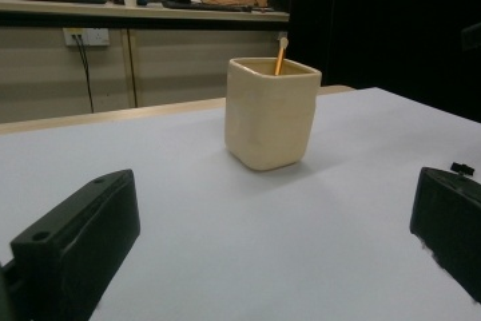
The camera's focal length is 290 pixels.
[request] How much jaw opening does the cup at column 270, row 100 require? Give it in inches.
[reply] I'd say 3.8 inches.
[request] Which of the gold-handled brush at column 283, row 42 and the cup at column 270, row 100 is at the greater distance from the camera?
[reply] That would be the gold-handled brush.
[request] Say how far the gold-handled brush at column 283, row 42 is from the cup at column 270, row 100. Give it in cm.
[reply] It comes to 11.0 centimeters.
